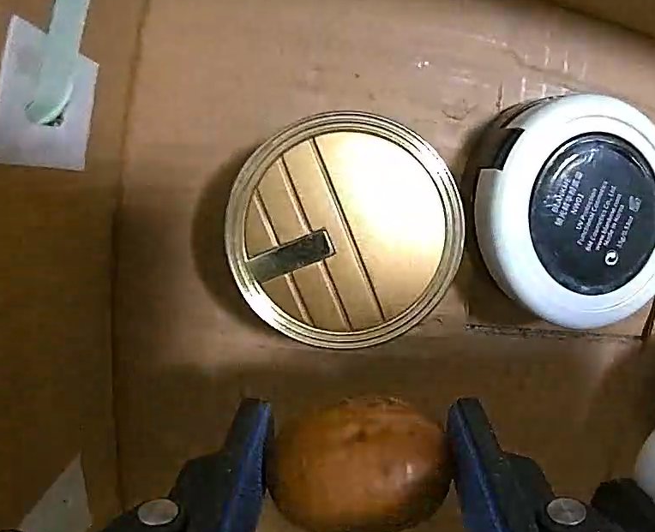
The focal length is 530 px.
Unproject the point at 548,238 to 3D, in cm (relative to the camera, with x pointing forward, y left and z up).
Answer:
(14.0, -6.3, 0.8)

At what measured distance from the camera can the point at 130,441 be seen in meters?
0.170

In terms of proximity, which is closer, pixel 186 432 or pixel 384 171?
pixel 384 171

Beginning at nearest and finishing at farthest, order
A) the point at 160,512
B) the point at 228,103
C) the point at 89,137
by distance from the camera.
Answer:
the point at 160,512 < the point at 89,137 < the point at 228,103

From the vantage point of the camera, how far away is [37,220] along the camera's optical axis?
0.108 meters

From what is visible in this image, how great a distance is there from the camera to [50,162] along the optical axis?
0.357ft

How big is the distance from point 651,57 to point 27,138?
0.656ft

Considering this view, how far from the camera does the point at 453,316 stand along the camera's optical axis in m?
0.169

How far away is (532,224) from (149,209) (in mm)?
115

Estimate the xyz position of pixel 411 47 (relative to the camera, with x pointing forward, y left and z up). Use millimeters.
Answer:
(153, -26, 68)

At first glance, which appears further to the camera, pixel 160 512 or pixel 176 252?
pixel 176 252

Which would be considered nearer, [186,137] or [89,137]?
[89,137]

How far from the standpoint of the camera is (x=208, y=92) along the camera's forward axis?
0.499 feet

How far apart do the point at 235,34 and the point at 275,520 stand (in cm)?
16.8

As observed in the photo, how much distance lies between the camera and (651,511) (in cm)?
9.7

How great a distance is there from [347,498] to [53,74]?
0.110 m

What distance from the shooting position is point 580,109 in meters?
0.132

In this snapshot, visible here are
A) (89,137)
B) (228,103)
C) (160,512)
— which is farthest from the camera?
(228,103)

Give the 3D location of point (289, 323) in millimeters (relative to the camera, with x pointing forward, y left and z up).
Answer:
(138, 10, -15)

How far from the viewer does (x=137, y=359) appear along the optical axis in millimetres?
165

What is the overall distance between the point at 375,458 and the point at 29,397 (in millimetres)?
83

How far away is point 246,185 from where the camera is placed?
0.133m
